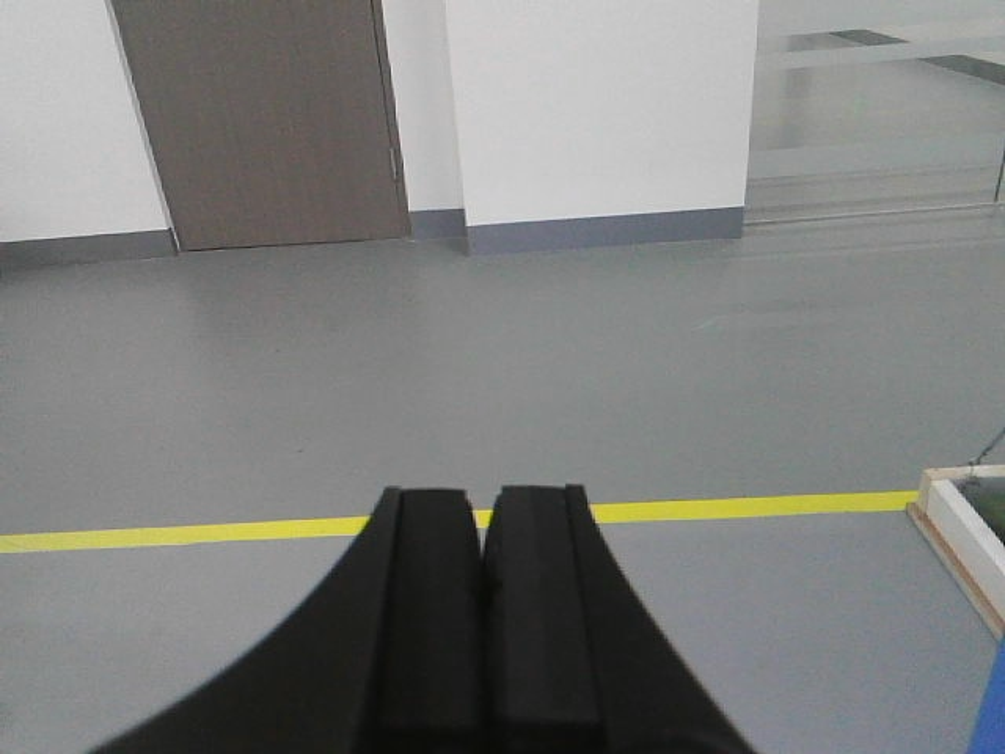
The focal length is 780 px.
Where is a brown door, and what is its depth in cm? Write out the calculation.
Location: (269, 118)
Opposite edges: (145, 126), (395, 111)
Apparent span = sqrt((395 - 145)^2 + (126 - 111)^2) = 250 px
Real span: about 89.4 cm
Distance from the camera = focal length * real span / apparent span = 780 * 89.4 / 250 = 278.9 cm
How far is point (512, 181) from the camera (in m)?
2.59
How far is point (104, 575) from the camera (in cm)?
142.3
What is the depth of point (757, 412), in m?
1.70
